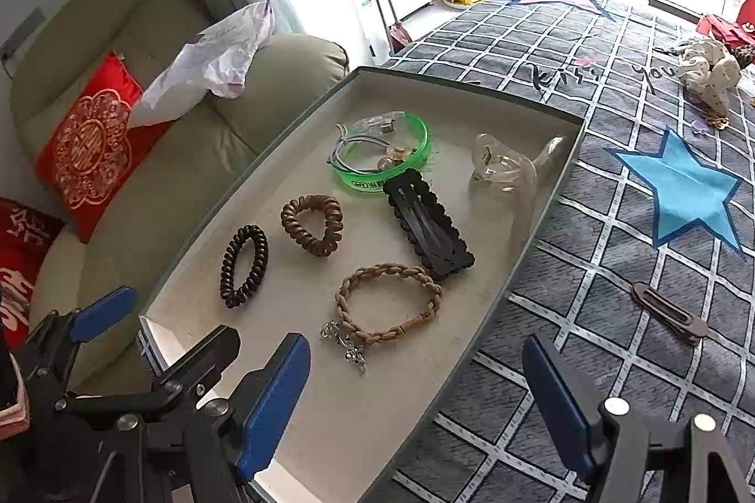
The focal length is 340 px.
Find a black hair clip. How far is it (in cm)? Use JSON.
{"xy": [441, 248], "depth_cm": 19.8}
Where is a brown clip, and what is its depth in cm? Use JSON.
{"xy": [690, 328], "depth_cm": 14.4}
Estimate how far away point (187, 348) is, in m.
0.209
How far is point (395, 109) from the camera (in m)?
0.278
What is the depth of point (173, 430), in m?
0.065
